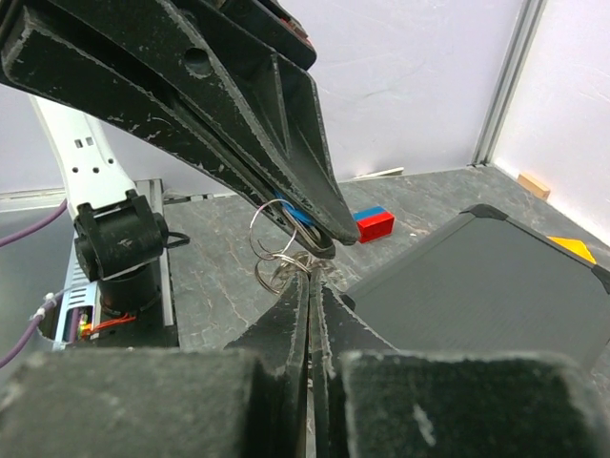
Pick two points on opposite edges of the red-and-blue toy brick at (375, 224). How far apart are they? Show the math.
Actual span ≈ 4.9 cm
Edge pixels: (370, 208), (379, 237)
Span in the image = √((379 − 370)² + (237 − 208)²) = 30 px
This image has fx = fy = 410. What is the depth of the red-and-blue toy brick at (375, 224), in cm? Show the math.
Depth = focal length × actual span ÷ span in the image = 410 × 4.9 ÷ 30 = 67.0 cm
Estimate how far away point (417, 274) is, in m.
0.436
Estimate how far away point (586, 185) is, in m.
0.751
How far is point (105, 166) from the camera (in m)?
0.414
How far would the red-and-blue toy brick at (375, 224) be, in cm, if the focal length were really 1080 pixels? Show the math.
Depth = focal length × actual span ÷ span in the image = 1080 × 4.9 ÷ 30 = 176.4 cm
